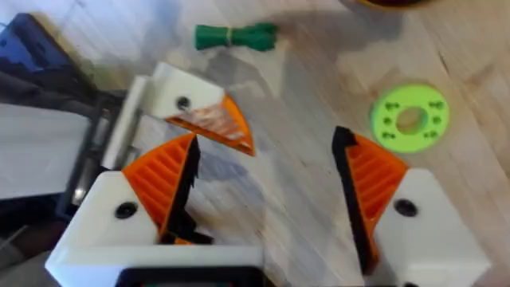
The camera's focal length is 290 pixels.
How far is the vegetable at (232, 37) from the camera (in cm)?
34.3
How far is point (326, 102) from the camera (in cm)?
38.2
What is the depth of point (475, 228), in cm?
41.8
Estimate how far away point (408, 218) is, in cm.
11.0
